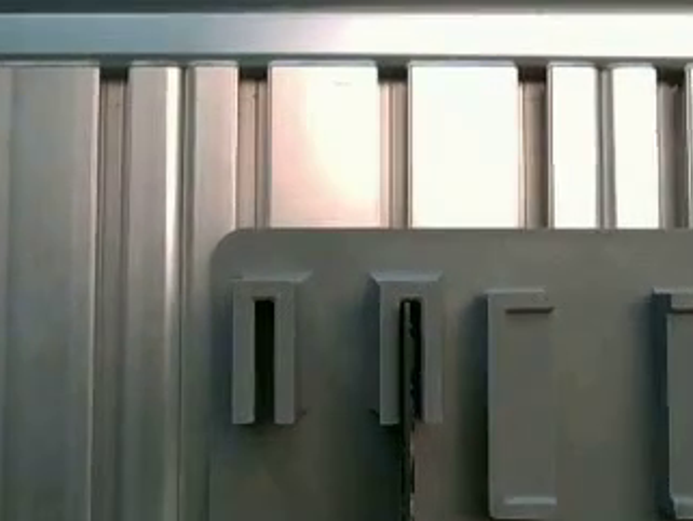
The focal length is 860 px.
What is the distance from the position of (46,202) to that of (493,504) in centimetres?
14.6

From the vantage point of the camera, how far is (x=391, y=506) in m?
0.231

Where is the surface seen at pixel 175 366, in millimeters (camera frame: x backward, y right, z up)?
(-236, -47, -29)

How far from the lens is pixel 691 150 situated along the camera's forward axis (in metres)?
0.241

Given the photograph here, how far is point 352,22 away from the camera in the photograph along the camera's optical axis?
0.241 m

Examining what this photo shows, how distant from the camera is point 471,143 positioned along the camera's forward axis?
0.240 m

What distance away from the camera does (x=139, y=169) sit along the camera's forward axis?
23.9 centimetres

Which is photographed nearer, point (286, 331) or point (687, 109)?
point (286, 331)

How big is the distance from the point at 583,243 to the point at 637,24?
0.066 metres

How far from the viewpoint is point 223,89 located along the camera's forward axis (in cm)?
24.0

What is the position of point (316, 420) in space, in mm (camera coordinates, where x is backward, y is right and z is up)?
(-232, -8, -43)

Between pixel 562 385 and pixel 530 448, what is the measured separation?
0.020 metres

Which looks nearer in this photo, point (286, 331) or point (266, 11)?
point (286, 331)

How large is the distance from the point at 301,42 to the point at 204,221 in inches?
2.25

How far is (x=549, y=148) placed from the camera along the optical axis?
24.0 centimetres

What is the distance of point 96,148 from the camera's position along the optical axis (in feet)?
0.785

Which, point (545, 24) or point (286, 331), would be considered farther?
point (545, 24)

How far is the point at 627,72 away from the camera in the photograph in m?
0.242

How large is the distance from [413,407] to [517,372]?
0.097 ft

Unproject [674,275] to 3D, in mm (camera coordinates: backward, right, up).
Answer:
(-234, 89, -4)

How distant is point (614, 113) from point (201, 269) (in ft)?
0.406
